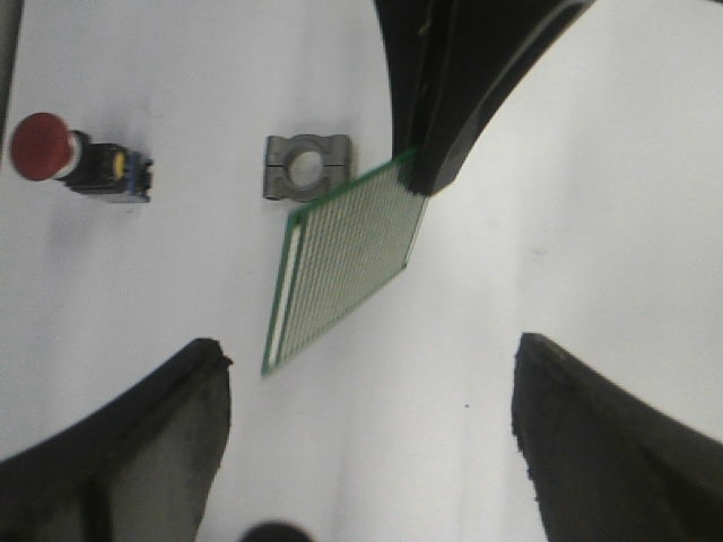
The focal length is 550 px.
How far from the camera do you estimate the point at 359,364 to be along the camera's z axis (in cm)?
30.8

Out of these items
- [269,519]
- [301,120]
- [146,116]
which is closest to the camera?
[269,519]

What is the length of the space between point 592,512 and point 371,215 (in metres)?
0.084

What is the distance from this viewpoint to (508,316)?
28.9 cm

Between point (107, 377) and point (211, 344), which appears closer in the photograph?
point (211, 344)

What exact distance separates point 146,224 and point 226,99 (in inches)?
3.79

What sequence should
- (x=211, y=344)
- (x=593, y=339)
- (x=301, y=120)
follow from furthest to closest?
(x=301, y=120) → (x=593, y=339) → (x=211, y=344)

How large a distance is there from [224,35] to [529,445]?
0.339 meters

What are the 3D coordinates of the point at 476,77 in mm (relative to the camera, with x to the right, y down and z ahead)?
(27, -40, 132)

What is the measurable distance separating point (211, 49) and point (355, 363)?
0.745ft

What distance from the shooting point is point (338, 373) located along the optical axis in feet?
1.020

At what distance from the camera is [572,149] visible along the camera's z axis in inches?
11.55

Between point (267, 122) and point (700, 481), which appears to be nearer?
point (700, 481)

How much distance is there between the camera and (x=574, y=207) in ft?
0.947

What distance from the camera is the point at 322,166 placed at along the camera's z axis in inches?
12.69

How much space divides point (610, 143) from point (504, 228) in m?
0.068

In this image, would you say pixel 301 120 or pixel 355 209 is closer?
pixel 355 209

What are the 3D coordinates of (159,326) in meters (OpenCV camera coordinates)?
(-0.127, 0.051, 0.349)

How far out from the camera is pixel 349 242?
14.3 cm

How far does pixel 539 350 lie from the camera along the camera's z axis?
0.351 ft

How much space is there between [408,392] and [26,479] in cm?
24.8

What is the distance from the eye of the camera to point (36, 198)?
0.393 metres

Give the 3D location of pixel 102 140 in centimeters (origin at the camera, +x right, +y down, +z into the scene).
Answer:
(-17.9, -7.3, 38.4)
